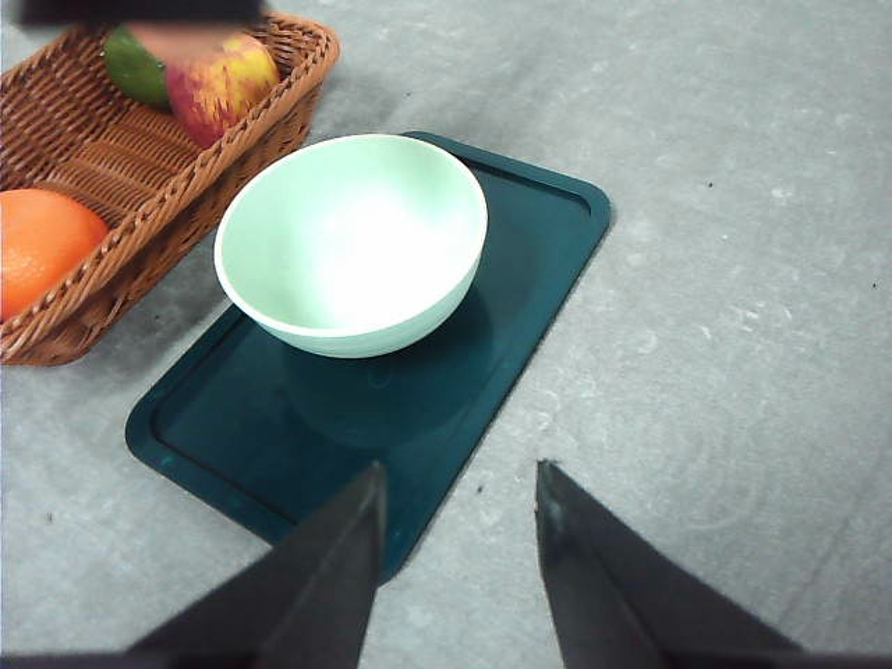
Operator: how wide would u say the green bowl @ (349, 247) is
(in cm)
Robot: 12.5 centimetres
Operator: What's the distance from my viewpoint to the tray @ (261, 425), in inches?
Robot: 12.3 inches
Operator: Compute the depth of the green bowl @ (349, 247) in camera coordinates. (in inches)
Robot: 14.0 inches
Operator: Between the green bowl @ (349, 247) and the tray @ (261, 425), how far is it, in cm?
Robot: 10.9 centimetres
